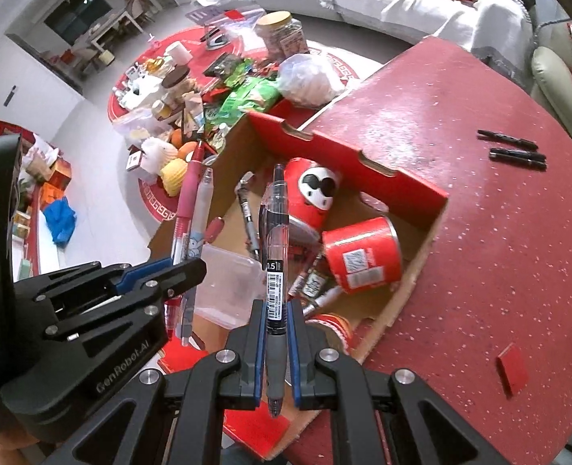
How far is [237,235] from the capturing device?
33.0 centimetres

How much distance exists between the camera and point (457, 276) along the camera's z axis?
9.48 inches

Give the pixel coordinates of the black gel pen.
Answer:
[275, 244]

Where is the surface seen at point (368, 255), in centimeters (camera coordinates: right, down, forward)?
(7.3, 2.0, 21.3)

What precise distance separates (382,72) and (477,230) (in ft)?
1.02

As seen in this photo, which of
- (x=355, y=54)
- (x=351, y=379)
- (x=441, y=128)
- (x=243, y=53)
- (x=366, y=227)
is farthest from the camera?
(x=355, y=54)

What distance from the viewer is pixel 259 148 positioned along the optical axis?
33.2 centimetres

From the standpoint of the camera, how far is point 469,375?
0.644 feet

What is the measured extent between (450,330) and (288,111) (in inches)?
21.26

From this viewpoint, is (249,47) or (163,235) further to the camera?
(249,47)

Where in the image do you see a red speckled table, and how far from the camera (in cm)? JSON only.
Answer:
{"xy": [483, 232], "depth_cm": 24.4}

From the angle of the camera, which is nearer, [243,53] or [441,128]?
[441,128]

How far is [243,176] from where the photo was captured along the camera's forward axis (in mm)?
340

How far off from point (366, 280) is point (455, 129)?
0.28m

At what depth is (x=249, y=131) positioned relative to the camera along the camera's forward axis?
0.30 meters

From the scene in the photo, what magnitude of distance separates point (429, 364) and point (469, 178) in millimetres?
244

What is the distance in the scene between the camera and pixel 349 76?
20.58 inches

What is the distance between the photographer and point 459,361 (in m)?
0.21

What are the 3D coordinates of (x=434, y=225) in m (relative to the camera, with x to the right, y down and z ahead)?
(0.145, -0.009, 0.212)
